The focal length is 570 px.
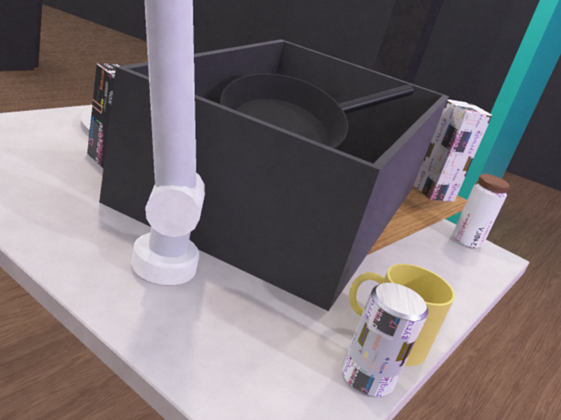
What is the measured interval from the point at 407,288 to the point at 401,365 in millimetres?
87

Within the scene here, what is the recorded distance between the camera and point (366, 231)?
2.750 ft

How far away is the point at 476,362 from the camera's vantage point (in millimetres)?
1984

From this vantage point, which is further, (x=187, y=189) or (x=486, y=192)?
(x=486, y=192)

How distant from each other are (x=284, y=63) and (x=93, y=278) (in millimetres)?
777

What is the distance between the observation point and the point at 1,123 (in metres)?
1.07

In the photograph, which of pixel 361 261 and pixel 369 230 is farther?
pixel 361 261

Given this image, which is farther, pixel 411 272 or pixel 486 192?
pixel 486 192

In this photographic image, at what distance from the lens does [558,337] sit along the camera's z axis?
7.443 feet

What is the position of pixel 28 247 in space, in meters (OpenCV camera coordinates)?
(-0.334, 0.050, 0.752)

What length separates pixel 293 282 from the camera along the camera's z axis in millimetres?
806

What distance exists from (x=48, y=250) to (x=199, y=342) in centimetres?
25.2

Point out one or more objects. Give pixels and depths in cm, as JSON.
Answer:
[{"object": "jar", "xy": [480, 211], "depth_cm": 106.6}, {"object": "pan", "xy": [300, 105], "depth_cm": 114.1}, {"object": "box", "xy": [451, 150], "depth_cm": 122.6}, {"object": "can", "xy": [384, 339], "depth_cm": 62.8}]

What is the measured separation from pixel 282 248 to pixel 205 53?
421mm

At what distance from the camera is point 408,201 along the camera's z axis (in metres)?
1.24

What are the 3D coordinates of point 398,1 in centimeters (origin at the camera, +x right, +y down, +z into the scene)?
(50.5, -89.4, 246.7)

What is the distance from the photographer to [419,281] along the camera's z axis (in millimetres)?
776

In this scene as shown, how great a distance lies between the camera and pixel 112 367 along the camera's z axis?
63.7cm
